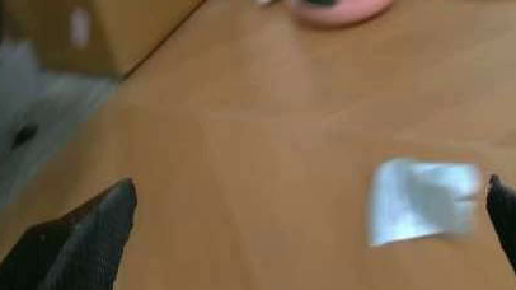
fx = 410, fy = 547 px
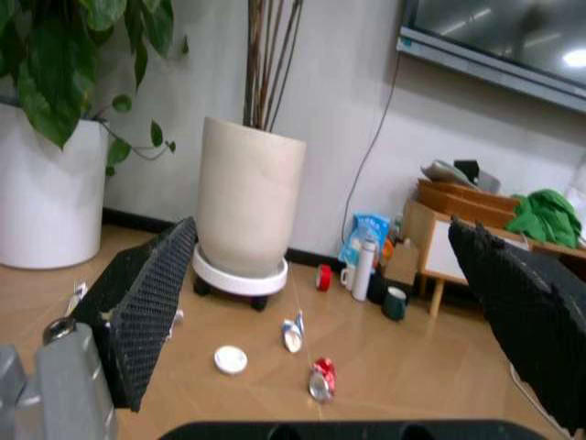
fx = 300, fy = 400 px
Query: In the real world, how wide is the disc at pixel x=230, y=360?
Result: 96 millimetres
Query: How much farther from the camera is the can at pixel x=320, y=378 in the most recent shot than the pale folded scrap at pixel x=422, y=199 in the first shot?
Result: 405 millimetres
